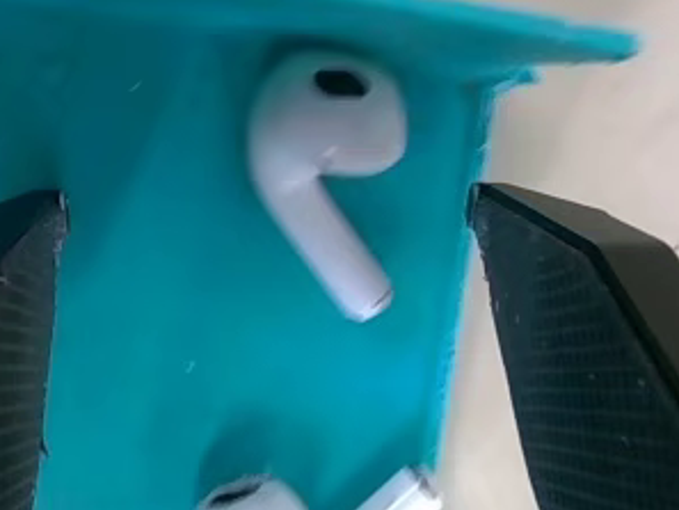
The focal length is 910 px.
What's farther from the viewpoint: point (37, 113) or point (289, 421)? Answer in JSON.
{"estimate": "point (289, 421)"}
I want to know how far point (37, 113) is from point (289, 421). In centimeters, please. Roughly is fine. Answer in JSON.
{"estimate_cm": 5}
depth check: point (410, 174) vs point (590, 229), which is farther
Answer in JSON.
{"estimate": "point (410, 174)"}
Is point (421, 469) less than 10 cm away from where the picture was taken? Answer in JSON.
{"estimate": false}
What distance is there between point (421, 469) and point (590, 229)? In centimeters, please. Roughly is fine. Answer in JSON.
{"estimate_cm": 6}
